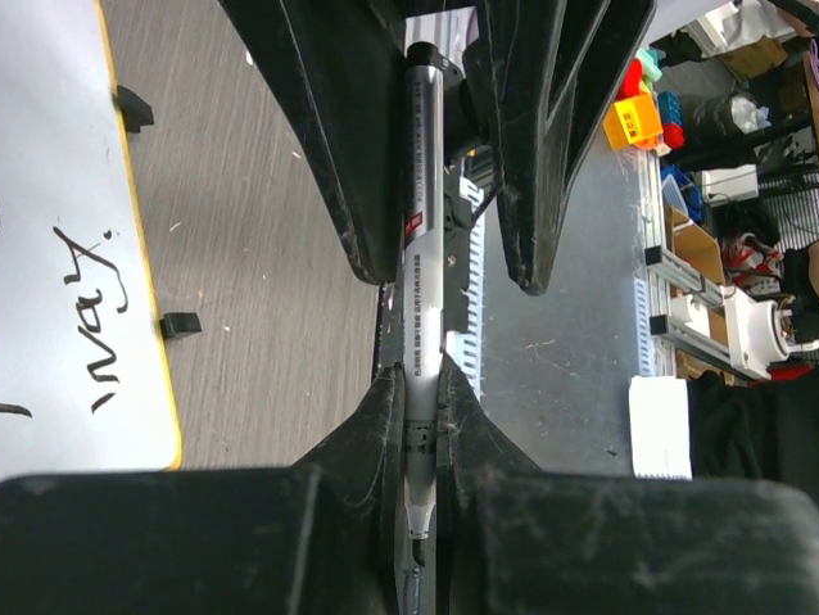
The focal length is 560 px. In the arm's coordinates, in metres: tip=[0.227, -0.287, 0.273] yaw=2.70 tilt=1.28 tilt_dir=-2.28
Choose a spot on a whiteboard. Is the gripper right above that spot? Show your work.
Whiteboard: at (27, 390)
Where the gripper would land: (161, 432)
Offset right in the image ~ -0.073 m
Offset up in the image ~ 0.004 m
Image right, in the arm's axes = (cos(yaw), sin(yaw)) = (cos(2.70), sin(2.70)) = (-0.904, 0.427)
Image up, in the arm's axes = (-sin(yaw), cos(yaw)) = (-0.427, -0.904)
Move = offset right * image right + offset up * image up = -0.073 * (-0.904, 0.427) + 0.004 * (-0.427, -0.904) = (0.064, -0.035) m
New position = tip + move = (0.227, -0.287) + (0.064, -0.035) = (0.291, -0.322) m
Length of the move = sqrt(0.064**2 + (-0.035)**2) = 0.073 m
Lined up (within 0.02 m)? 0.073 >= 0.02, so no
